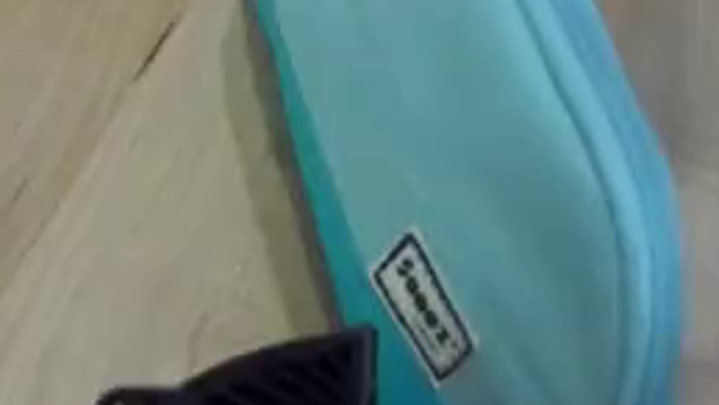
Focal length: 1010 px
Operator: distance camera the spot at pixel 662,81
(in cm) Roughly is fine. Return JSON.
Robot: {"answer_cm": 37}
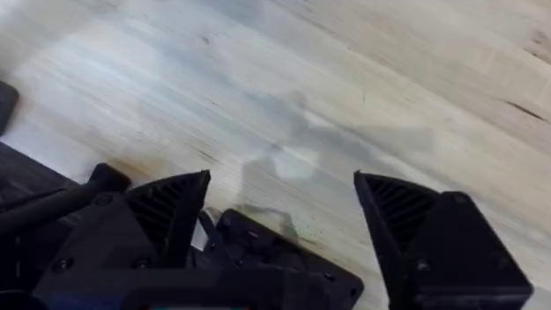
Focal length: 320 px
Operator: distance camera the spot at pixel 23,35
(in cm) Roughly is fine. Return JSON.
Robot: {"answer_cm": 40}
